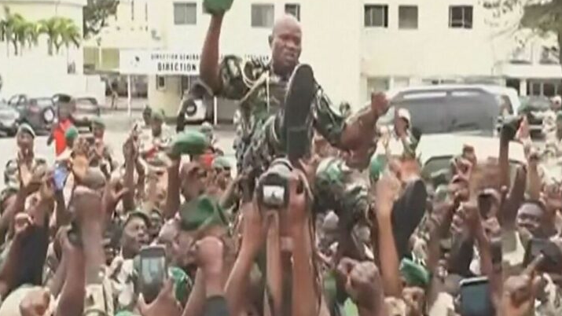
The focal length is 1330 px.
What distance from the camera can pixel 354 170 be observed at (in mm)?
4705

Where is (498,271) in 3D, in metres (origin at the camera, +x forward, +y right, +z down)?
(4.45, 0.73, 0.38)

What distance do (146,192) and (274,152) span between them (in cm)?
277

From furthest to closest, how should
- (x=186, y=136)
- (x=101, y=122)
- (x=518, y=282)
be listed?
(x=101, y=122) → (x=186, y=136) → (x=518, y=282)

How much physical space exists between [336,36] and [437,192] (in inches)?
1191

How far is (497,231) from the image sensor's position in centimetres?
501

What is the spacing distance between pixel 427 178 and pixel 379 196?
3.74m

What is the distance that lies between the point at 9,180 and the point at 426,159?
6.41m

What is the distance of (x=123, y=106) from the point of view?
46.0 meters

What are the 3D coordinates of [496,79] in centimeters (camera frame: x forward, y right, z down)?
(3641, 590, -214)

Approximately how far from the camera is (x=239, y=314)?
3.80 meters

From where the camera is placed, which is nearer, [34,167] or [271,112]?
[271,112]

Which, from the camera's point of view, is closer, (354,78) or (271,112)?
(271,112)

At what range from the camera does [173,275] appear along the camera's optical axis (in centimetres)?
385

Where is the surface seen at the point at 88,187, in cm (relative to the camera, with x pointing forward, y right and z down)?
(451, -65, 10)

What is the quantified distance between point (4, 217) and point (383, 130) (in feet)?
8.97

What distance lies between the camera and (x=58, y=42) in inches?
1732

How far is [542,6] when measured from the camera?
31.4 meters

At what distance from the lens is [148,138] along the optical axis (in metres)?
9.78

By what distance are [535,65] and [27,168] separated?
3290 centimetres

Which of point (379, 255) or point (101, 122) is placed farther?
point (101, 122)

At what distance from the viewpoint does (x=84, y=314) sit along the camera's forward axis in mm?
3719

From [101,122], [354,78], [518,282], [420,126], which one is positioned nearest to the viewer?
[518,282]
